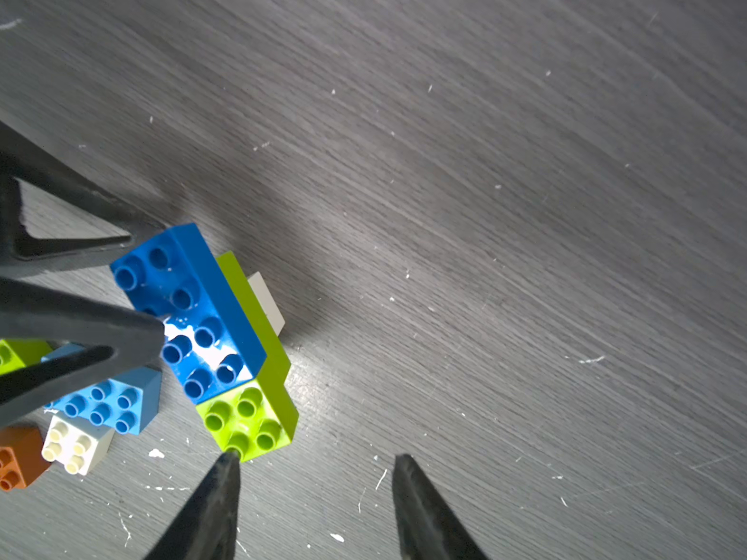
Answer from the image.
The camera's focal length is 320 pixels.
Prompt: If the blue brick located at (169, 278) is going to bump into the lime green brick located at (11, 355) by moving sideways, it has to move which way in the picture, right or left?
Response: Left.

Prompt: To move the lime green brick located at (11, 355) farther from the frame's centre, would a left or right pan of the camera help?
Response: Right.

Prompt: Seen from the wrist camera, if the arm fetches the blue brick located at (169, 278) and brings it back to the gripper's starting point, is the trip back a move to the left?
Response: No.

Prompt: Is the claim 'the blue brick located at (169, 278) is nearer the camera than the lime green brick located at (11, 355)' false?
Response: No.

Prompt: A time-of-flight sensor at the camera times light round trips. Which gives the longer round trip: the blue brick located at (169, 278) or the lime green brick located at (11, 355)?
Response: The lime green brick.

